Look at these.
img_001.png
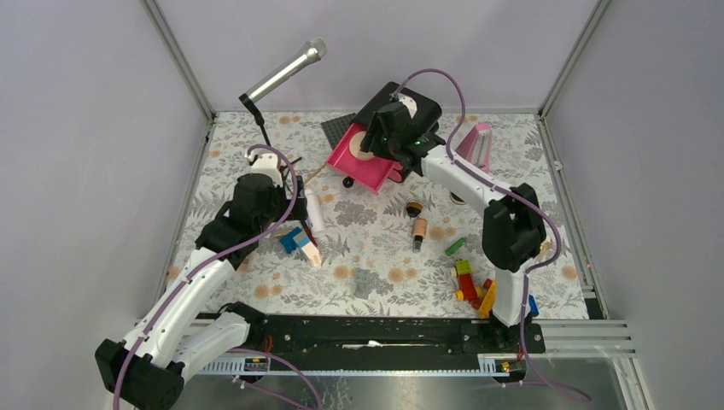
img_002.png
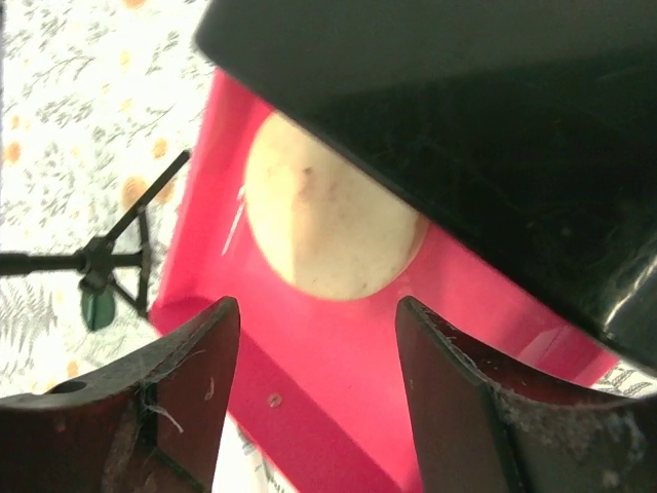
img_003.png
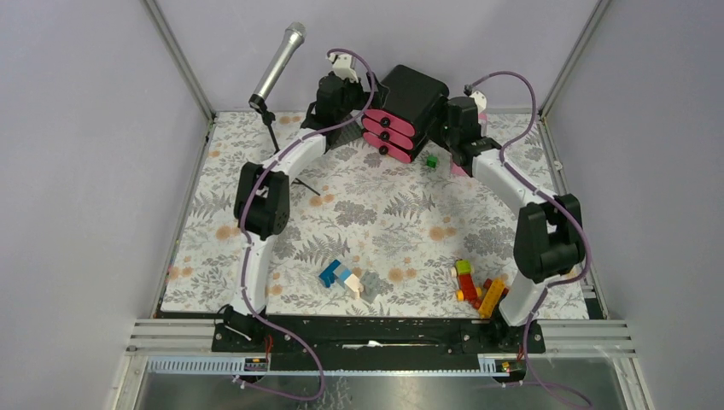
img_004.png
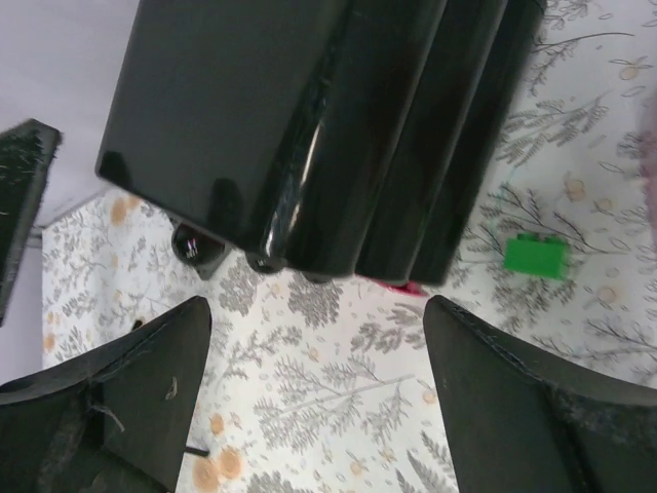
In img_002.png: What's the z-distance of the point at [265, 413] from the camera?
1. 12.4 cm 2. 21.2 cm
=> 2. 21.2 cm
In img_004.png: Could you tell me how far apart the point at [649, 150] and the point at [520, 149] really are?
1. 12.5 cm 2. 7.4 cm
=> 2. 7.4 cm
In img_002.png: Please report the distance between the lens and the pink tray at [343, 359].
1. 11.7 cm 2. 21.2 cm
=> 2. 21.2 cm
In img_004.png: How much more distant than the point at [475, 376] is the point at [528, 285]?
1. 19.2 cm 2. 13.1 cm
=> 1. 19.2 cm
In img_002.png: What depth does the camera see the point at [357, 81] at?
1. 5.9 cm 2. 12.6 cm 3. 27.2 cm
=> 2. 12.6 cm
